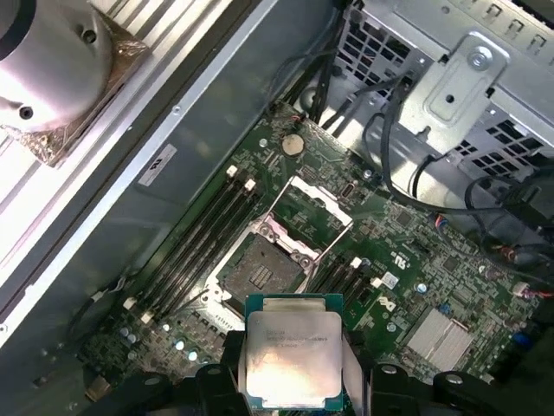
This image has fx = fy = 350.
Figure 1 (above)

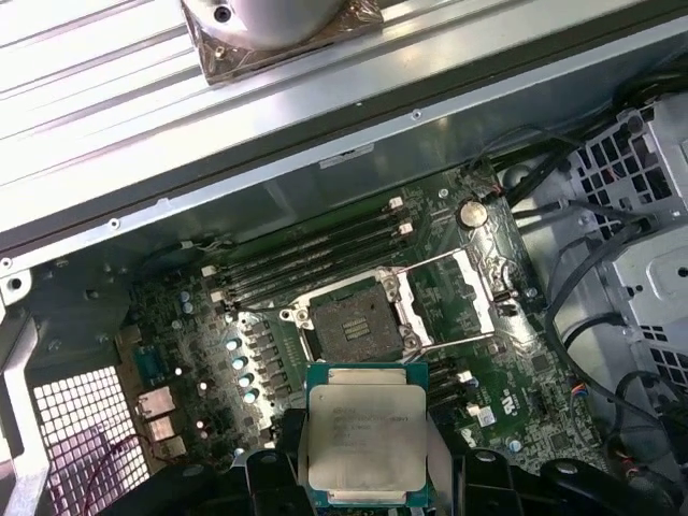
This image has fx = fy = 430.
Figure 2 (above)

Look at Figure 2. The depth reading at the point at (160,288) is 33 cm.
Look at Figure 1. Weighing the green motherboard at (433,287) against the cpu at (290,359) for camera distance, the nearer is the cpu.
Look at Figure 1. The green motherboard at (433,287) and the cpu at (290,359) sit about 21 cm from each other.
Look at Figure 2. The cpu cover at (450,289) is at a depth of 32 cm.
